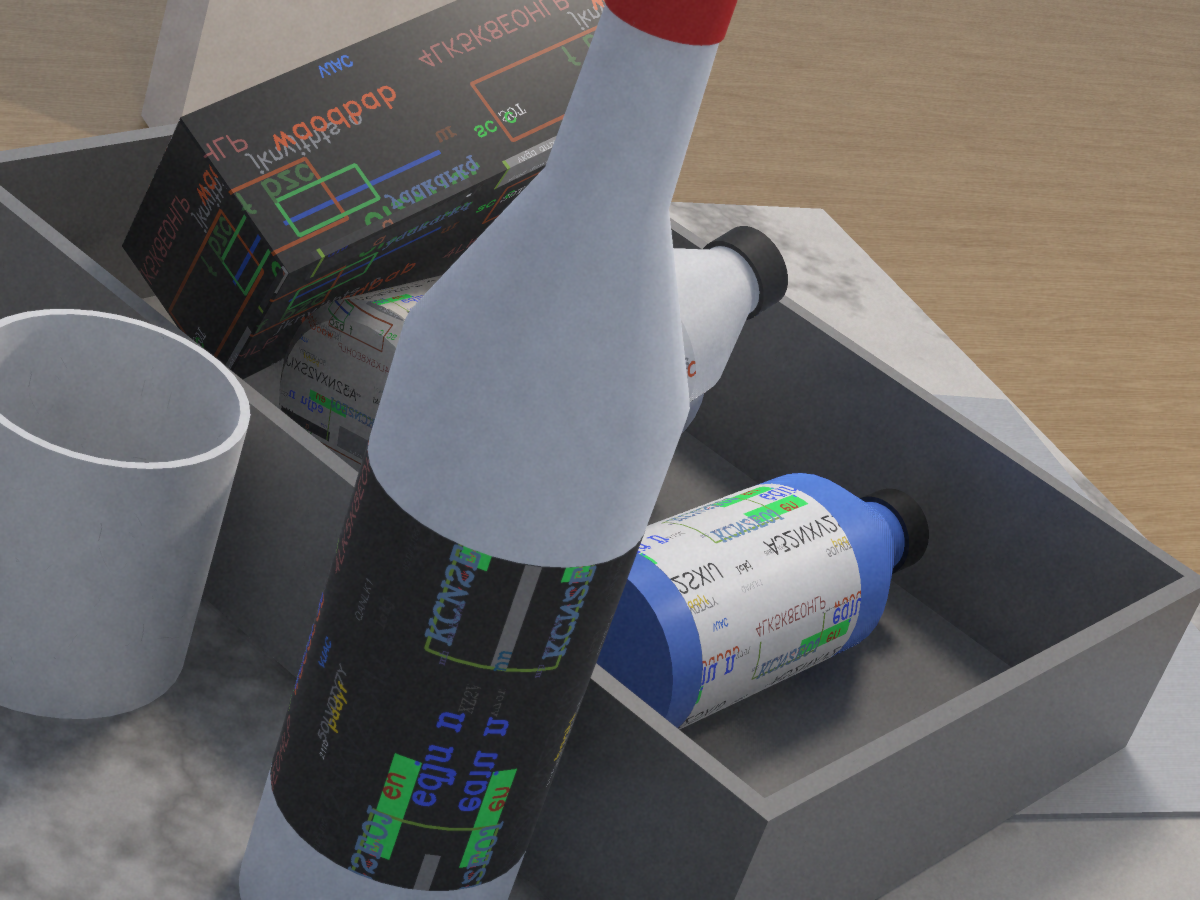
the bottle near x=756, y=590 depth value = 82.6 centimetres
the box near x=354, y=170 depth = 84.7 centimetres
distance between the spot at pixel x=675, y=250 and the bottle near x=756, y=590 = 11.9 centimetres
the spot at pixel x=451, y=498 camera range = 63.2 centimetres
